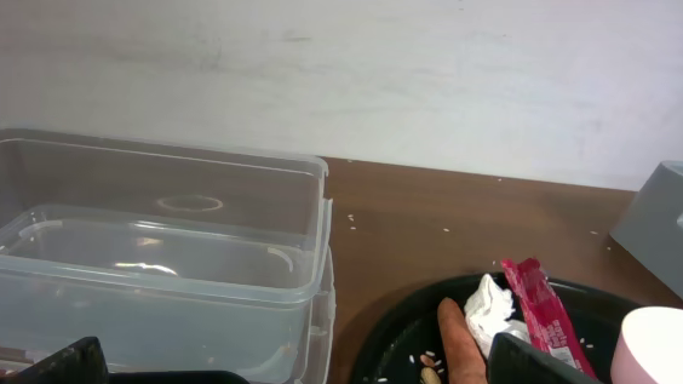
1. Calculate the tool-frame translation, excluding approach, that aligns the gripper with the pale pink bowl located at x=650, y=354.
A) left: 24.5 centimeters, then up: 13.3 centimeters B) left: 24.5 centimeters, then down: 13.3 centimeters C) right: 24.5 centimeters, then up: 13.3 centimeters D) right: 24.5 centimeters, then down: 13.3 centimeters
D) right: 24.5 centimeters, then down: 13.3 centimeters
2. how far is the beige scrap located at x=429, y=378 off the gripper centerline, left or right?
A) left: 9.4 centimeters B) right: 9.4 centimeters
B) right: 9.4 centimeters
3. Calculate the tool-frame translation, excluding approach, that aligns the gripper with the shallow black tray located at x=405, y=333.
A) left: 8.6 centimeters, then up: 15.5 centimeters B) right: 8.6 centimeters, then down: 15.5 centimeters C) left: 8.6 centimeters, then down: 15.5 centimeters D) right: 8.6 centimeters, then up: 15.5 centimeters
B) right: 8.6 centimeters, then down: 15.5 centimeters
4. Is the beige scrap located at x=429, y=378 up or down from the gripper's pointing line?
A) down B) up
A) down
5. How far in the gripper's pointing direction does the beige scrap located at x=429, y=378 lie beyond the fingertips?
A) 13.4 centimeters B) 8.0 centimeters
A) 13.4 centimeters
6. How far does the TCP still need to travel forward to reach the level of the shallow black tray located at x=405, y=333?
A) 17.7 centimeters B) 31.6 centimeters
A) 17.7 centimeters
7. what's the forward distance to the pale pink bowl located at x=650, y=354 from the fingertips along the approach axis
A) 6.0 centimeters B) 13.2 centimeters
B) 13.2 centimeters
